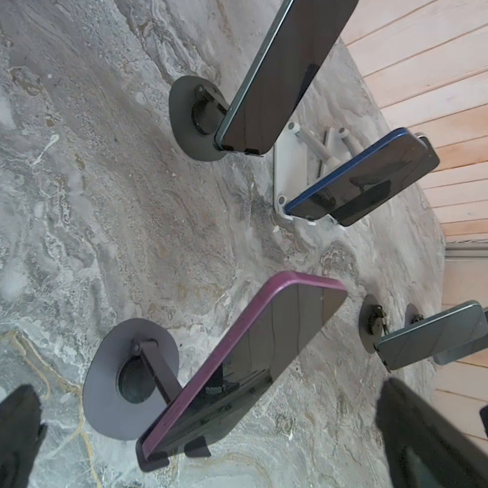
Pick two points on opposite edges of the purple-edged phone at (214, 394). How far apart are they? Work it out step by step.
True span ≈ 15.2 cm
Edges: (149, 470), (318, 276)
Span in pixels = √((318 − 149)² + (470 − 276)²) = 257 px
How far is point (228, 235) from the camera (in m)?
0.364
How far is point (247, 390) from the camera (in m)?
0.216
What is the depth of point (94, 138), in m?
0.275
